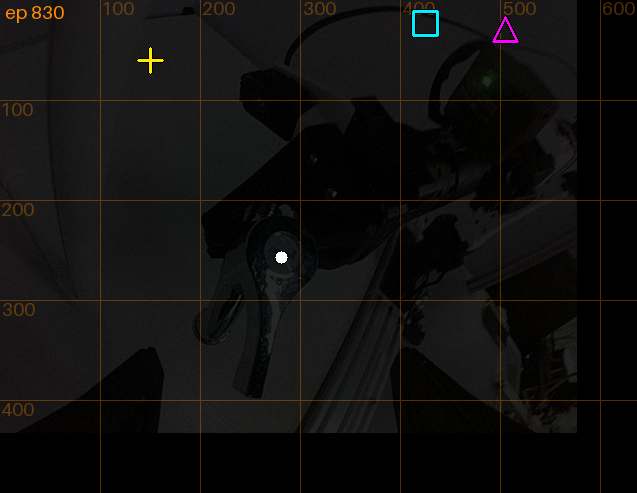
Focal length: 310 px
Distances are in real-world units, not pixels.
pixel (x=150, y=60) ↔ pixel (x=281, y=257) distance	53.4 cm
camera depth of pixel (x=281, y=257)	10.8 cm
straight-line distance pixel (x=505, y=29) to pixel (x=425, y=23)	16.1 cm
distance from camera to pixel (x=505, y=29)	39.4 cm
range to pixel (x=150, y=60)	48.6 cm
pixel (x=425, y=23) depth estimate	47.2 cm
